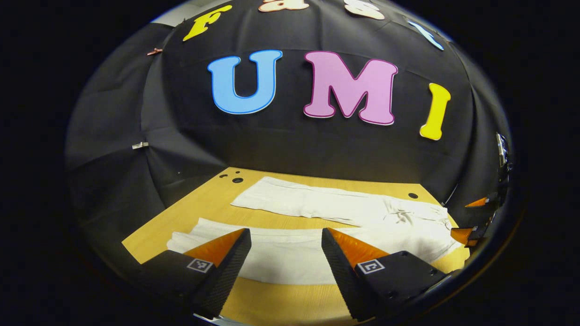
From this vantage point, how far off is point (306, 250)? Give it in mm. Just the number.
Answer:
308
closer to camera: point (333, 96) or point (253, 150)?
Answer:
point (333, 96)
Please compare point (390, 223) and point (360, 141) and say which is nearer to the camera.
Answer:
point (390, 223)
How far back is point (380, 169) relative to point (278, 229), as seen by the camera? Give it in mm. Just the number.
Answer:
216
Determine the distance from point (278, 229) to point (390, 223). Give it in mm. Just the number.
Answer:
356
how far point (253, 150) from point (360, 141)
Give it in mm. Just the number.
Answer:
481
